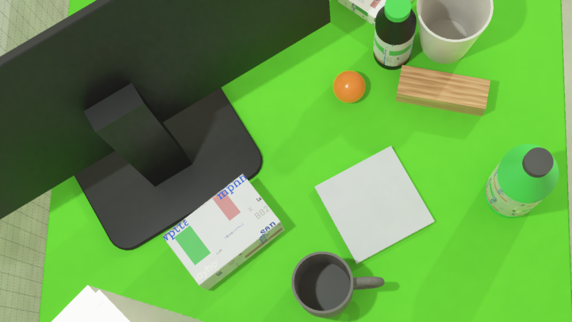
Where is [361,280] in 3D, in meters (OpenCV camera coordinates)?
(0.086, 0.136, 1.015)

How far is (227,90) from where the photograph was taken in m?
1.16

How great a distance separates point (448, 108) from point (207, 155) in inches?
12.27

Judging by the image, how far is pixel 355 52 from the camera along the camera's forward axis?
3.809 ft

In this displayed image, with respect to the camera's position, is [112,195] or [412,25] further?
[112,195]

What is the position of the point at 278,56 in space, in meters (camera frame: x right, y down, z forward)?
(-0.010, -0.137, 1.167)

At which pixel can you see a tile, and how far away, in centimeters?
(374, 204), 110.4 centimeters

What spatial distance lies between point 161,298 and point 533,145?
48.4cm

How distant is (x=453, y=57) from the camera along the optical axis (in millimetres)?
1113

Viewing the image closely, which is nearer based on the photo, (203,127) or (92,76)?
(92,76)

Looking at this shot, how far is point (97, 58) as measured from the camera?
794 mm

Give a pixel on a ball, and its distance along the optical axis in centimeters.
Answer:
(348,86), 110.9 centimeters

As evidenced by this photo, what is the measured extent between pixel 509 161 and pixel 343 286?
0.26 meters

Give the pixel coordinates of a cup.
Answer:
(451, 26)

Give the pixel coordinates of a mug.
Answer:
(327,283)

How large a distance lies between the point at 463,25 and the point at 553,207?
25.9 centimetres

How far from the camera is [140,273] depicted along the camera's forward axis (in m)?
1.12

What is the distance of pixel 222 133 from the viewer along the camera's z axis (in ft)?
3.74

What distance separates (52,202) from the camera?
1145 mm

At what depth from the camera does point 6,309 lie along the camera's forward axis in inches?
52.60
